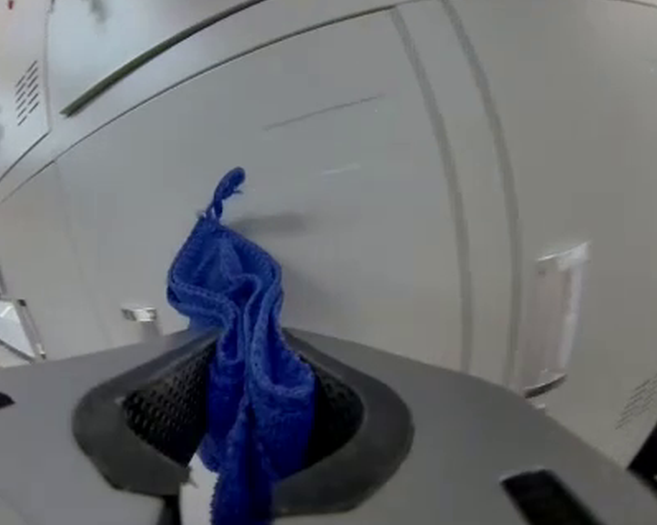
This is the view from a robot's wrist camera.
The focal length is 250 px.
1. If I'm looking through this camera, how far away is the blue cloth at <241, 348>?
9.7 centimeters
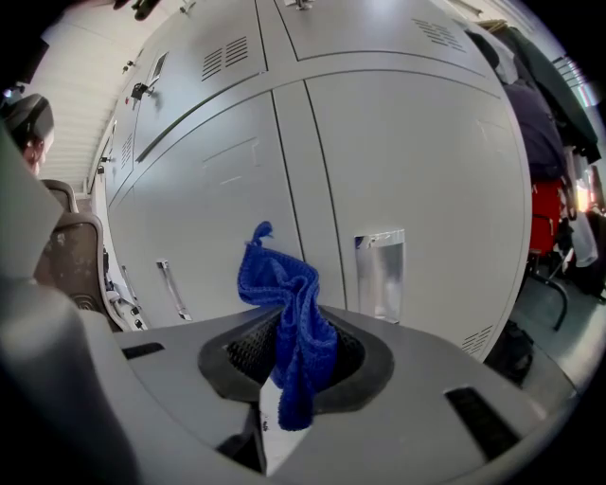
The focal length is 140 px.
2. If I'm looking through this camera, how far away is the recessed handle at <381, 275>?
11.3 centimeters
